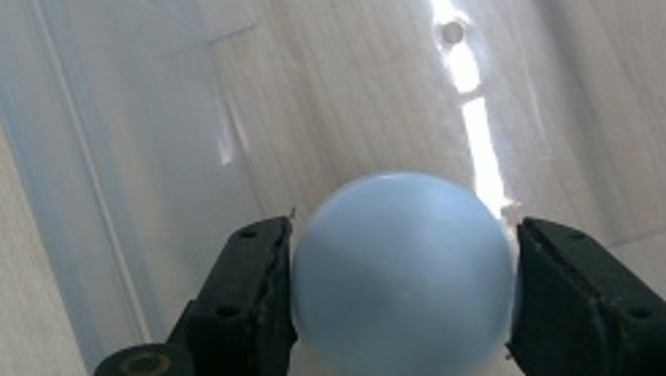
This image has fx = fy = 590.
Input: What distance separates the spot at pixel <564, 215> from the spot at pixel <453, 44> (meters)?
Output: Around 0.059 m.
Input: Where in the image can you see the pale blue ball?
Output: <404, 277>
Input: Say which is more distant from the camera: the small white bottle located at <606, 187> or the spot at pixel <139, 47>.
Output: This photo doesn't show any small white bottle.
